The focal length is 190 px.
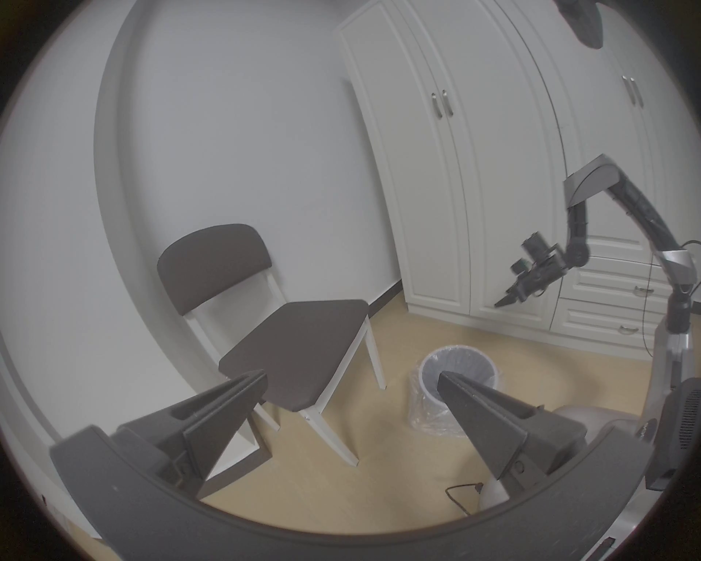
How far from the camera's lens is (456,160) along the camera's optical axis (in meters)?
0.601

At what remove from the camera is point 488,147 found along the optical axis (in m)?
0.493

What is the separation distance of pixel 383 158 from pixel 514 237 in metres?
0.683

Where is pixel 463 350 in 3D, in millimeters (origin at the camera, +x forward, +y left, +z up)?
(536, -364, -221)

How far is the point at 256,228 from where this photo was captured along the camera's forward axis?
28.21 inches

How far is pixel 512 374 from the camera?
577mm

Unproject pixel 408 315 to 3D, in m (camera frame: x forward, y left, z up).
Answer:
(1.185, -0.374, -0.213)

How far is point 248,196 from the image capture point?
67.1 cm

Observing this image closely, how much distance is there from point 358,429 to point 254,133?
4.166 feet

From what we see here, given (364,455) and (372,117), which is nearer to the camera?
(364,455)

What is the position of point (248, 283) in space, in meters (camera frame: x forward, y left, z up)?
(0.719, 0.422, -0.006)

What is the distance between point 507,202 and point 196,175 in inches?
45.48

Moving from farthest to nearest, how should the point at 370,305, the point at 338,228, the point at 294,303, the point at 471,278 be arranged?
1. the point at 370,305
2. the point at 338,228
3. the point at 471,278
4. the point at 294,303

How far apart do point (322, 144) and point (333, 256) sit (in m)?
0.616

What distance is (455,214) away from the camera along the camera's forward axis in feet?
2.344

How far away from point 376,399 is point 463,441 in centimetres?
36.8

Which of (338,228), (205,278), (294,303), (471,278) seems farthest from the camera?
(338,228)

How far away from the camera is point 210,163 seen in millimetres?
542

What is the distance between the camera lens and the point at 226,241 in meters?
0.547

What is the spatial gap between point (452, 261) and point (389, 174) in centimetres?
52.5

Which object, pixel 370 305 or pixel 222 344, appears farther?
pixel 370 305

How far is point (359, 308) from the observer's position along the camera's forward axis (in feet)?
1.839
